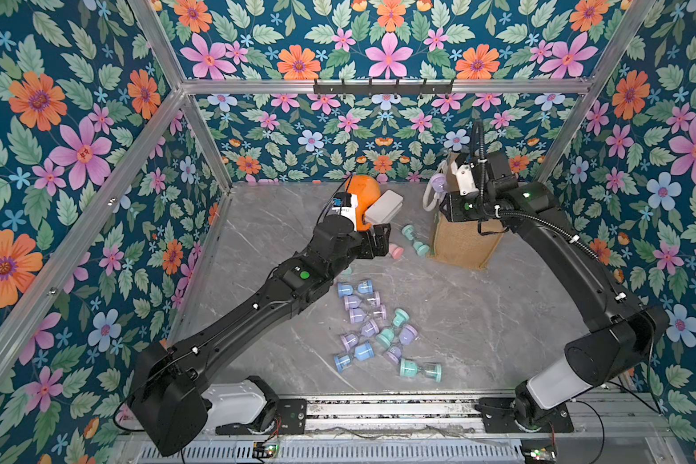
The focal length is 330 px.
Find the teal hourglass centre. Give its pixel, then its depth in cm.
(401, 316), 88.3 cm
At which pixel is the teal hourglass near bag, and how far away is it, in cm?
(408, 230), 105.0 cm
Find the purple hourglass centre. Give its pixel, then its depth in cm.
(349, 340), 83.2 cm
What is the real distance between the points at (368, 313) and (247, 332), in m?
0.475
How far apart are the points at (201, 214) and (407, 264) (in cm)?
71.4
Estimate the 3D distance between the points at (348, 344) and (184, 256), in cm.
58.5
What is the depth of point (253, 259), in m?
1.027
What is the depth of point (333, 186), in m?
1.238
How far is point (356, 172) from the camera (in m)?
1.226
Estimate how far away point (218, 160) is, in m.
1.157
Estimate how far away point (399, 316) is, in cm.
89.2
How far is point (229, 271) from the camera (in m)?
0.999
